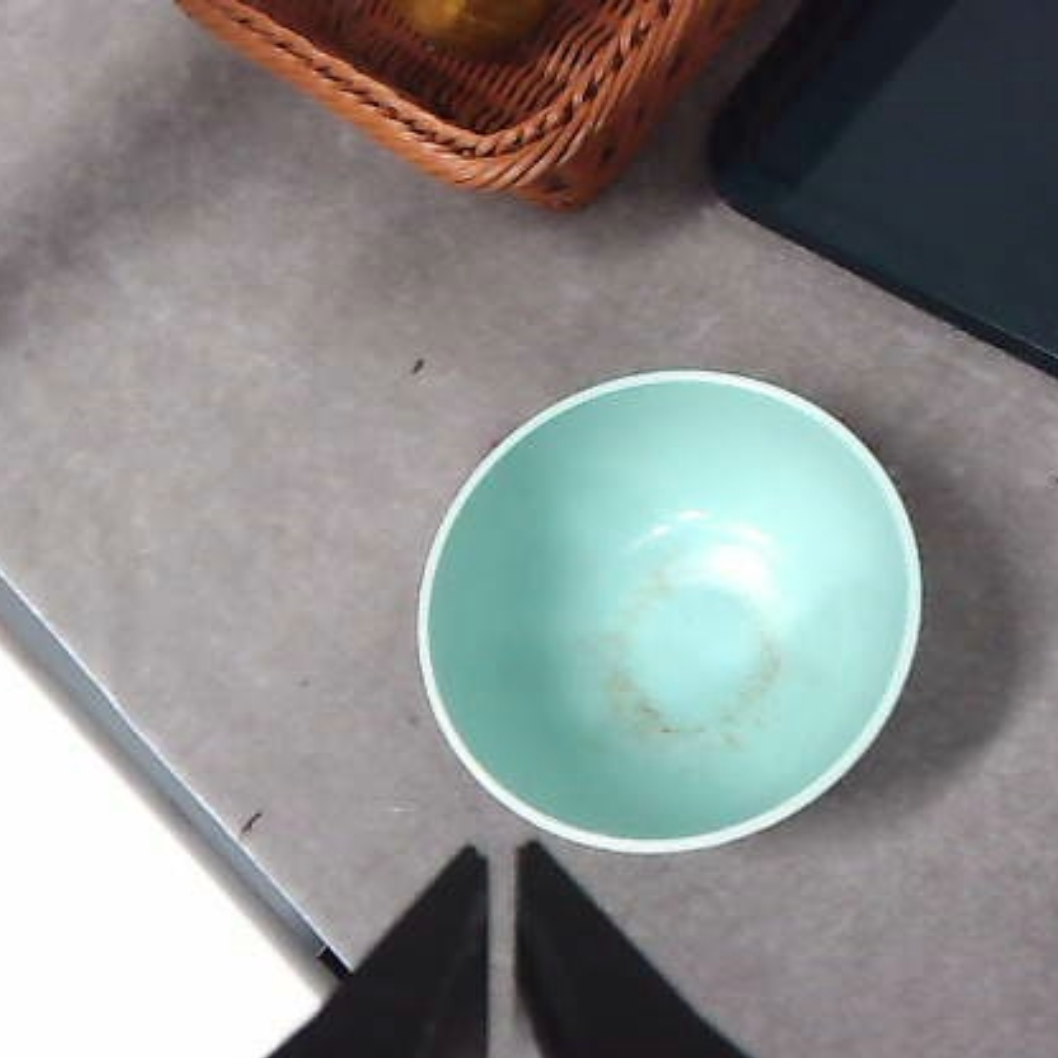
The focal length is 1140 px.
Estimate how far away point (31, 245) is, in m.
0.468
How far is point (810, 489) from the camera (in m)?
0.297
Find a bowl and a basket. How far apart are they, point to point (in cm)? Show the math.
Bowl: pixel (670, 591), depth ≈ 32.9 cm
Basket: pixel (540, 125), depth ≈ 31.8 cm
Gap in the image plane ≈ 13.4 cm
Depth gap = 32.9 − 31.8 = 1.1 cm
Distance = √(gap in the image plane² + depth gap²) = √(13.4² + 1.1²) = 13.4 cm
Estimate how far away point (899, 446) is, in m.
0.320
